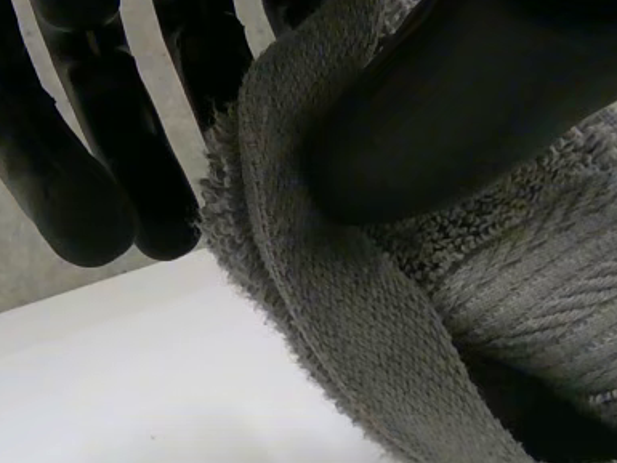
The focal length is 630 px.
Query: Relative to the camera, is the surface at (159, 354) nearer than the surface at (124, 422)?
Result: no
Query: I'd like the distance from the camera to the surface at (180, 358). In millimeters, please. A rough figure will do. Just the number.
Result: 391
Query: Is the surface at (156, 426) farther from the camera than the surface at (153, 329)?
Result: no
Query: How much distance separates the camera from the surface at (64, 378)? In millimeters, please. A rough figure will do. Just the number.
Result: 403
